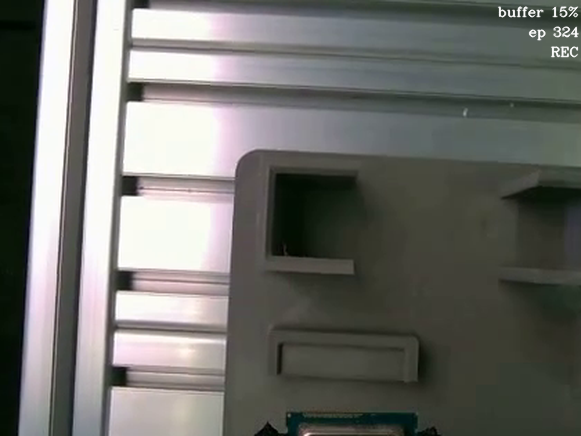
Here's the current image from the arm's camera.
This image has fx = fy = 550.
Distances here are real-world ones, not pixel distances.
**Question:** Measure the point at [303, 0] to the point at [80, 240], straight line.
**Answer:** 0.139 meters

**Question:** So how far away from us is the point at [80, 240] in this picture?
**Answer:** 0.235 meters

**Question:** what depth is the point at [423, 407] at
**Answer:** 0.215 meters

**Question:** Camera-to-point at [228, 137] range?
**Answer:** 0.233 meters

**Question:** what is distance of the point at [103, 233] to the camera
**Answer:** 0.233 meters

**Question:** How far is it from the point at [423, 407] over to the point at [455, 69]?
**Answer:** 0.141 meters

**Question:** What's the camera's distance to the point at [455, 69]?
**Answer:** 0.230 meters

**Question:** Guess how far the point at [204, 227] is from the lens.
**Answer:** 0.231 meters

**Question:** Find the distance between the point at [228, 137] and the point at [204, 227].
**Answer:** 0.039 meters

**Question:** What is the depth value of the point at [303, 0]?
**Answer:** 0.237 meters

